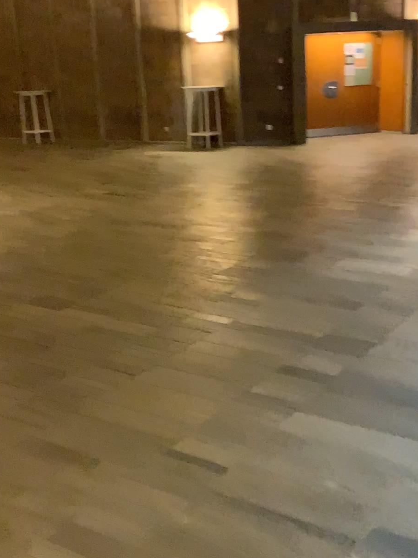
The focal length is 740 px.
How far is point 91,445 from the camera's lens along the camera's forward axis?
3084 mm

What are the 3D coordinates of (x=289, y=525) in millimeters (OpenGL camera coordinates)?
(269, -827, -2500)

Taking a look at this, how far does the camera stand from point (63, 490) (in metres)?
2.76

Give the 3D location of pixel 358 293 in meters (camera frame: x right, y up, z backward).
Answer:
(0.98, -0.09, -4.85)

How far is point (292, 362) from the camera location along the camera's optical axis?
383 centimetres

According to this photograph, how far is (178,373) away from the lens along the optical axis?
3775 millimetres

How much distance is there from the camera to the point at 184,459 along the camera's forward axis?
2945 mm

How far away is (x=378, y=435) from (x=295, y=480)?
0.49 m

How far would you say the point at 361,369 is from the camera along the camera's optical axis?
146 inches

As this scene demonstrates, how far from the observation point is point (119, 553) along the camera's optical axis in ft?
7.91

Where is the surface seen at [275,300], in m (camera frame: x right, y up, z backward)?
(0.43, -0.14, -4.79)

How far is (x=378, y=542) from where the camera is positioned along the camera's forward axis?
7.82 feet

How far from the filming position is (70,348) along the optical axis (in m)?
4.15
